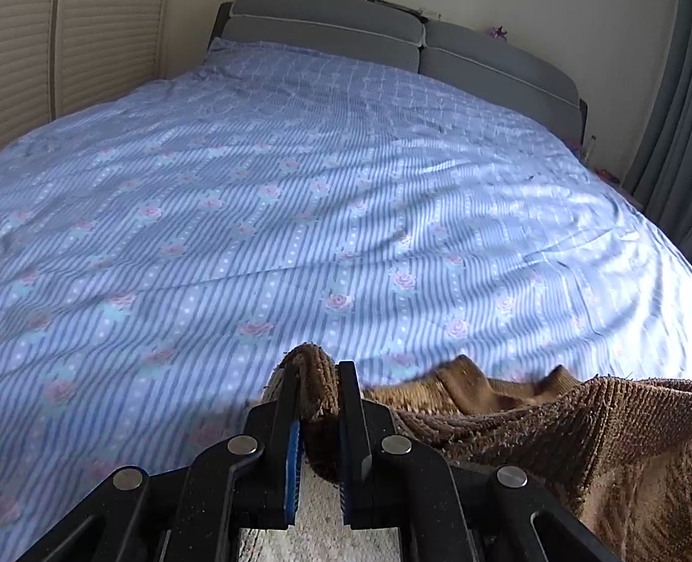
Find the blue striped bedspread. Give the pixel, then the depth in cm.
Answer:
(201, 229), 33.2 cm

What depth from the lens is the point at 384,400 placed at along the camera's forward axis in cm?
22.0

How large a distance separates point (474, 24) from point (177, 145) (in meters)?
1.822

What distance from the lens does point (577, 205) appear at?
725 millimetres

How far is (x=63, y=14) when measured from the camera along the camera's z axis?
813mm

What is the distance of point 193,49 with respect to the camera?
1627mm

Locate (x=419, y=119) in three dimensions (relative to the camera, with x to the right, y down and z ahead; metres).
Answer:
(0.206, -0.436, 0.941)

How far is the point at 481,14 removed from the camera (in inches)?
59.35

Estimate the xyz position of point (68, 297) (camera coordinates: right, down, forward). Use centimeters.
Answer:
(-21.0, 1.4, 22.8)

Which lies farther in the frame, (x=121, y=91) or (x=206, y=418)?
(x=121, y=91)

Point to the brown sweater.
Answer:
(598,444)

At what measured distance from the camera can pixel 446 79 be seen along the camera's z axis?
1.444 meters

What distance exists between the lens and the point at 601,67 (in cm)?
154.7

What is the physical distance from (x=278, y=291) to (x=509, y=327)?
203 mm

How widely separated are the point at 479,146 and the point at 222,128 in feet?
2.026

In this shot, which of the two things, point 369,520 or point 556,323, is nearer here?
point 369,520

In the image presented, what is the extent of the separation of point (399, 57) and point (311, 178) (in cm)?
131.8

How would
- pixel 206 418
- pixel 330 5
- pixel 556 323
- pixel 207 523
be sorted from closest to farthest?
1. pixel 207 523
2. pixel 206 418
3. pixel 556 323
4. pixel 330 5

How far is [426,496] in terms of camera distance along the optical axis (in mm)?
63
